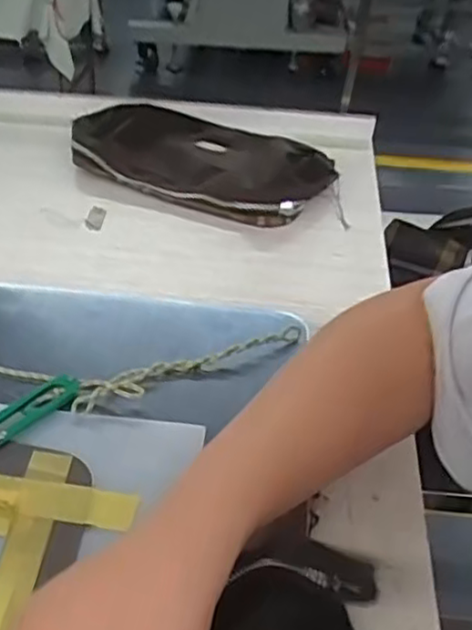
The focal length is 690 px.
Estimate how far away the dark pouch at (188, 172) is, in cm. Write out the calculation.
Endpoints: (72, 122), (332, 186)
Actual size ≈ 26.4 cm
Size in the image = sqrt((332 - 72)^2 + (186 - 122)^2) = 268 px
Depth = focal length * actual size / size in the image = 690 * 26.4 / 268 = 68.0 cm
